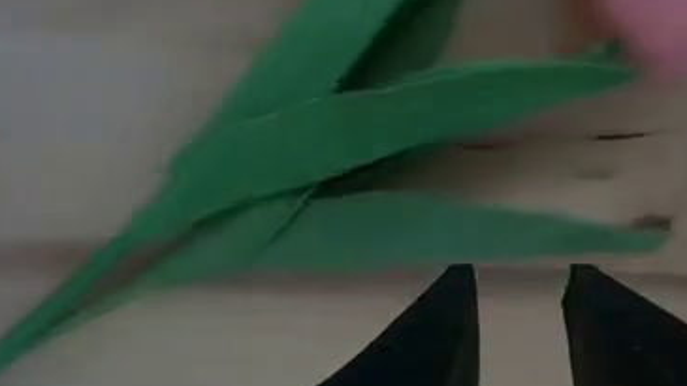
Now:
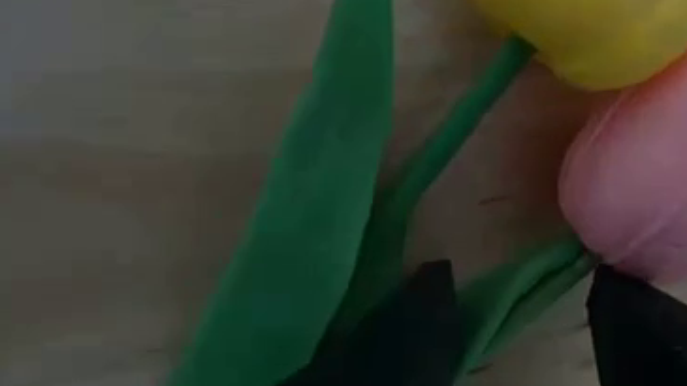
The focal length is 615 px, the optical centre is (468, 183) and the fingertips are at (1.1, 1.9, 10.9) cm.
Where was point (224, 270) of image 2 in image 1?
[311, 0]
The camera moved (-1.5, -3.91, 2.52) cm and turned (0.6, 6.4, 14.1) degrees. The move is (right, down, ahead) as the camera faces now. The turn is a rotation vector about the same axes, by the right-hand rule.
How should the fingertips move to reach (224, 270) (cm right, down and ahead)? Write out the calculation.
Match in image 1: (311, 0)
Lens distortion: small
Without the rotation = (311, 0) rotated by (-0.6, -6.4, -14.1) degrees = (195, 54)
Shift in y = 54 − 270 = -216 px
Pixels from centre = 54 − 183 = -129 px
Depth = (focal length × move down − pixels from centre × move ahead) / shift = (615 × (-3.91) − (-129) × 2.52) / (-216) = (-2404.65 − (-325.08)) / (-216) = -2079.57 / (-216) = 9.6 cm
Right of the camera = (x − centre x) × depth / focal length = (224 − 468) × 9.6 / 615 = -3.8 cm
Down from the camera = (y − centre y) × depth / focal length = (270 − 183) × 9.6 / 615 = 1.4 cm
Offset = (right, down, depth) − fingertips = (-3.8, 1.4, 9.6) − (1.1, 1.9, 10.9) = (-4.9, -0.5, -1.3) cm
If I closed now, would that point be between the fingertips? maybe
